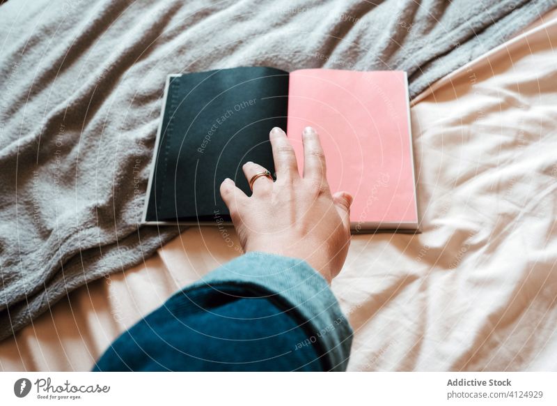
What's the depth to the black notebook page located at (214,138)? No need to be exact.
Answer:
0.58 m
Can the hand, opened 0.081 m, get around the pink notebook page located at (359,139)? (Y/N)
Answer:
N
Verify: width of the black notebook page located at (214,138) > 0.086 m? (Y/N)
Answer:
Y
